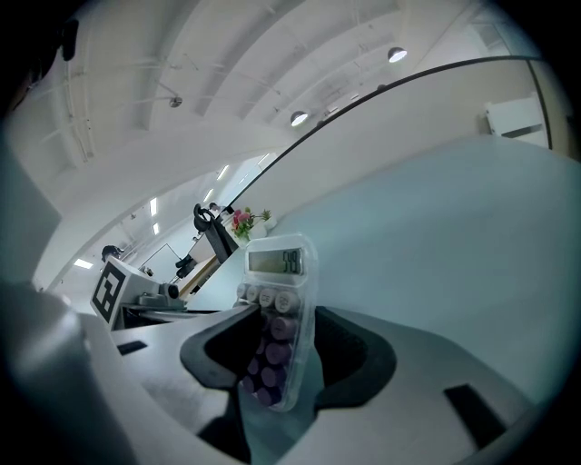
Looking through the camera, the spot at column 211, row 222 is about 0.803 m away.
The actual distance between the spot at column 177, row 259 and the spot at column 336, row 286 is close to 4.182 m.
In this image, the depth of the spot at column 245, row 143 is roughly 3.325 m.
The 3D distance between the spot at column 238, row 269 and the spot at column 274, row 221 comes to 0.270 m.
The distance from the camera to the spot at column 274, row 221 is 0.620 m.
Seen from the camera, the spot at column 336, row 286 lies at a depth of 0.177 m.
